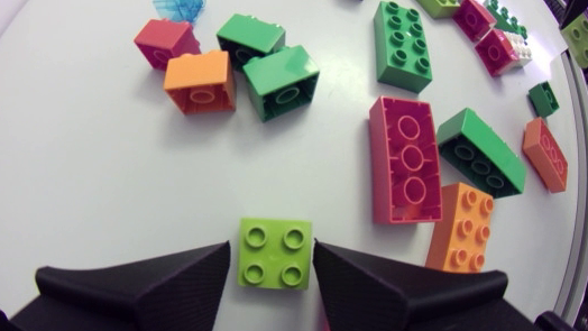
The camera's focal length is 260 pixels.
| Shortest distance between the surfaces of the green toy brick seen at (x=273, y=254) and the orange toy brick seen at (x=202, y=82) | 5.7 centimetres |
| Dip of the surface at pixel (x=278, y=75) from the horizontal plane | 0° |
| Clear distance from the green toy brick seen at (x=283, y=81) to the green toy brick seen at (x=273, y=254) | 4.9 centimetres |
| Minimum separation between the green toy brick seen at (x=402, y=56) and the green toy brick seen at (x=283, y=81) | 4.2 centimetres |
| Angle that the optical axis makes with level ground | 76° |
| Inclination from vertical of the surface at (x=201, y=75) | 88° |
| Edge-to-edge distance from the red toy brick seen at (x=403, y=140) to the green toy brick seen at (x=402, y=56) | 1.8 centimetres |
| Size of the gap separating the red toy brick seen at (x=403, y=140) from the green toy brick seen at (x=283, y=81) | 3.1 centimetres |
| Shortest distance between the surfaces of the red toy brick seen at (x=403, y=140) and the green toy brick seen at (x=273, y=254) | 3.3 centimetres |
